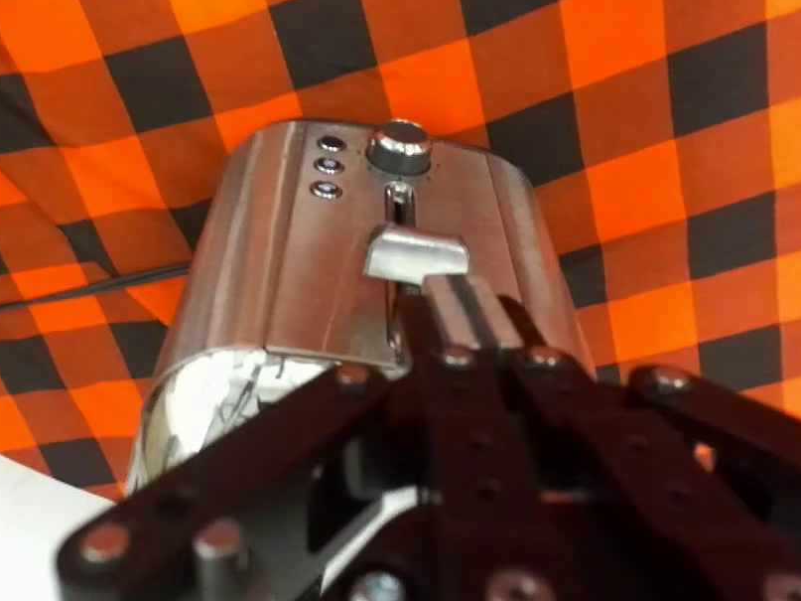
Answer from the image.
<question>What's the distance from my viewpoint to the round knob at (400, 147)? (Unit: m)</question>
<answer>approx. 0.291 m</answer>
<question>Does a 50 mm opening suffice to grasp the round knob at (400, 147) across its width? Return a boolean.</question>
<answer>true</answer>
